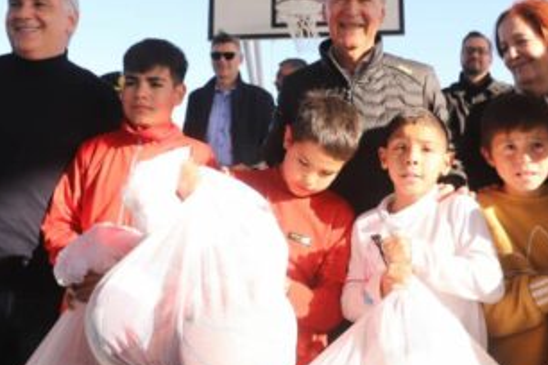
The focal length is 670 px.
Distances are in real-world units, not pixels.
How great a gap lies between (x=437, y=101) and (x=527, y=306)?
66 cm

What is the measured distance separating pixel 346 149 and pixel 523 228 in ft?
1.36

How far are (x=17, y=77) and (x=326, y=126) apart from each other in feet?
2.75

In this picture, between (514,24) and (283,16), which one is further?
(283,16)

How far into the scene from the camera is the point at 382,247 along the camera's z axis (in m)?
1.30

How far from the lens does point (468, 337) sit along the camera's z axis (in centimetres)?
121

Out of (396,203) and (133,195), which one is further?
(396,203)

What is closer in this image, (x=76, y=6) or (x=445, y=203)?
(x=445, y=203)

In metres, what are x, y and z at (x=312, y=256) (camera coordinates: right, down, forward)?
(0.09, 0.16, 1.47)

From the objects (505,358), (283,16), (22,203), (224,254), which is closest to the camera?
(224,254)

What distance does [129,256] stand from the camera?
3.75 ft

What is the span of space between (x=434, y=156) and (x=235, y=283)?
0.57 metres

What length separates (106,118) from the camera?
1764mm

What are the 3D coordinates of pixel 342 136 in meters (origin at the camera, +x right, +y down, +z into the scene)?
(0.15, -0.10, 1.47)

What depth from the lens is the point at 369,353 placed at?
3.90 ft

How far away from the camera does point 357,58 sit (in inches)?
69.8

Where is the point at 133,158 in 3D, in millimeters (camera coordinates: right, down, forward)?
(-320, -60, 1555)

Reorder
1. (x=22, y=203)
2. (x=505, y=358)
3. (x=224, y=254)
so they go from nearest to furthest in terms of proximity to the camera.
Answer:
(x=224, y=254)
(x=505, y=358)
(x=22, y=203)

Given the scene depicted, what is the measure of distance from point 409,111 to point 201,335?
0.90m

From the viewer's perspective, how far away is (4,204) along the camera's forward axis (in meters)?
1.66

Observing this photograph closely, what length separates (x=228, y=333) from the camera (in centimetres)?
107

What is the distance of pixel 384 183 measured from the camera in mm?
1656

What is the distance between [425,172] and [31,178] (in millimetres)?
951
